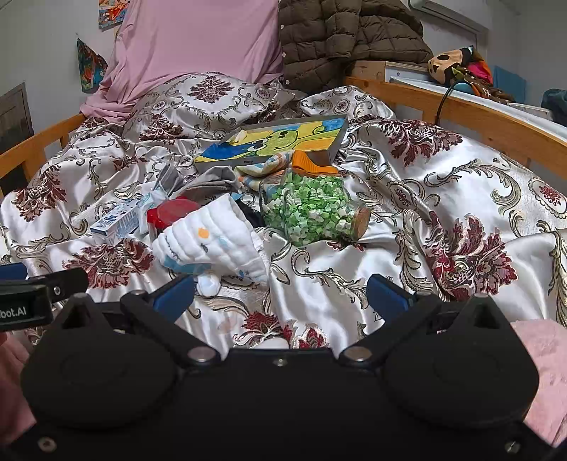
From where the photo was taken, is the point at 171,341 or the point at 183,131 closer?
the point at 171,341

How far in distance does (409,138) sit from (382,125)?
0.301 feet

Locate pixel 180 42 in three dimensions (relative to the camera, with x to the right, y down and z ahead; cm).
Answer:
(-51.9, -92.8, 103.0)

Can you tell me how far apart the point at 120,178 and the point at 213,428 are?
62.3cm

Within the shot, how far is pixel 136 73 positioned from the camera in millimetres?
958

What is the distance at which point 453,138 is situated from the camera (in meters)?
0.370

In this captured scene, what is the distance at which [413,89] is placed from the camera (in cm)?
57.5

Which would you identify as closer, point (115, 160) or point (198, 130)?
point (115, 160)

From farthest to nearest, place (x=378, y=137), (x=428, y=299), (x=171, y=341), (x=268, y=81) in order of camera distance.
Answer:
(x=268, y=81), (x=378, y=137), (x=428, y=299), (x=171, y=341)

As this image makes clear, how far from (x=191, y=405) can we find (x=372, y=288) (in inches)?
3.99

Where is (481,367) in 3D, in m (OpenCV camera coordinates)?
(0.047, 0.034, 0.042)

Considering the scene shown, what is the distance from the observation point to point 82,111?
0.870 meters

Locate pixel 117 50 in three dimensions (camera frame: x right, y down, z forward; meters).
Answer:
(-0.816, -0.859, 0.891)

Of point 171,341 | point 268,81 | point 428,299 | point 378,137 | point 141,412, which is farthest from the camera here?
point 268,81

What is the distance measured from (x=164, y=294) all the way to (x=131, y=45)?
1431 millimetres

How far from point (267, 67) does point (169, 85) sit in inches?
22.02

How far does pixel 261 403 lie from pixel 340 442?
0.69 inches

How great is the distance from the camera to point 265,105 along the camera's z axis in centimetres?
87.1

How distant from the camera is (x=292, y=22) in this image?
0.919m

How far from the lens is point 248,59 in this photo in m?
1.176

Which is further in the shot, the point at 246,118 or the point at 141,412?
the point at 246,118

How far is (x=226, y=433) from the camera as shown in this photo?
3.5 cm

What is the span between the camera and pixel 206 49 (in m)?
1.089
